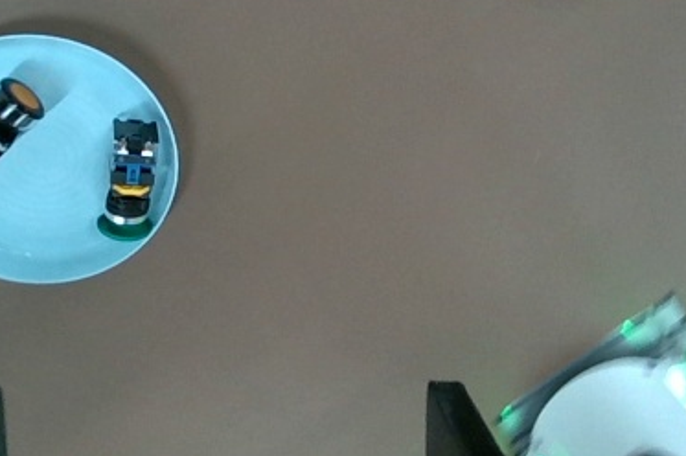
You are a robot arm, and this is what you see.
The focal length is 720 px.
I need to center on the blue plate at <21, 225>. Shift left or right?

Left

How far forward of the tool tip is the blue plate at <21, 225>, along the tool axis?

Approx. 0.342 meters

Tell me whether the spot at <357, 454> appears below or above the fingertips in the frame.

Below

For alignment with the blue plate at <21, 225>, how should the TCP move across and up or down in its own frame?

0.165 meters to the left / 0.038 meters down

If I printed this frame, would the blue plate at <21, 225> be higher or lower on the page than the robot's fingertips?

Higher

